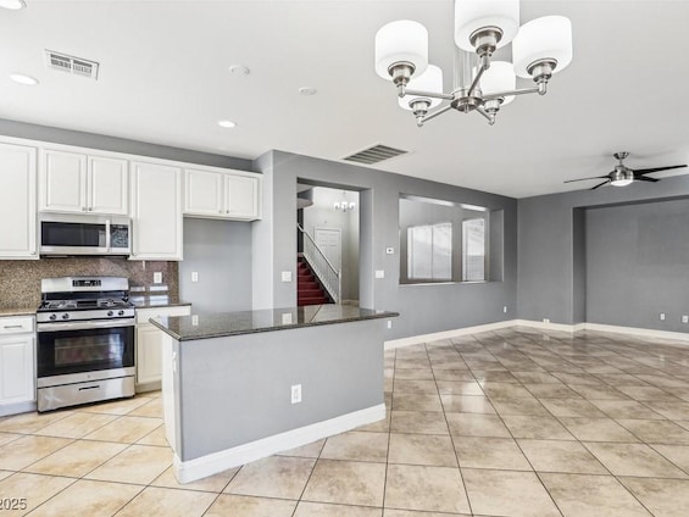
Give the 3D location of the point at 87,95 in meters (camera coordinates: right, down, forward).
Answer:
(-2.09, -1.32, 3.13)

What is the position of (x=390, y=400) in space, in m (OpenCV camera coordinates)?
(0.44, 1.36, 3.68)

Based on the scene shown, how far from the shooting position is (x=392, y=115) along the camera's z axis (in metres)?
3.53

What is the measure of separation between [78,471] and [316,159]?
12.7 ft

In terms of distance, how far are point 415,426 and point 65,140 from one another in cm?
427

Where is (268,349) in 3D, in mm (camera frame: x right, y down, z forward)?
(-521, 626, 2649)

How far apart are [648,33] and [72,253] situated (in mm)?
4766

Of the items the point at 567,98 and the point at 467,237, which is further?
the point at 467,237

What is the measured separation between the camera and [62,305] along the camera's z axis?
3.54 m

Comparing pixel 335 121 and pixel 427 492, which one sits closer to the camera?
pixel 427 492

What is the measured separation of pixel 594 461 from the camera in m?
2.54

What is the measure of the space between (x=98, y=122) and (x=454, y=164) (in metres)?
4.20

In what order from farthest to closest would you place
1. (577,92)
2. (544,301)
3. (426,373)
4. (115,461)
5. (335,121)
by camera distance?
(544,301), (426,373), (335,121), (577,92), (115,461)

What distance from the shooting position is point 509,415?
131 inches

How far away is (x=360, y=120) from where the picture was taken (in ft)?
12.0

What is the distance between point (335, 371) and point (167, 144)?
3.21 m

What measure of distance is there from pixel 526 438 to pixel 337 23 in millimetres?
3126

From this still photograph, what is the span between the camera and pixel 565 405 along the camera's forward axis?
140 inches

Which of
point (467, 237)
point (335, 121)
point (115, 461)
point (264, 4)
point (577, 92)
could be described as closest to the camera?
point (264, 4)

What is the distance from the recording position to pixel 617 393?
3877mm

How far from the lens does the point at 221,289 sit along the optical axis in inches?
187

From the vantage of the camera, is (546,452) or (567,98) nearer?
(546,452)

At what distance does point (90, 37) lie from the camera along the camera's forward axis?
2.35 meters
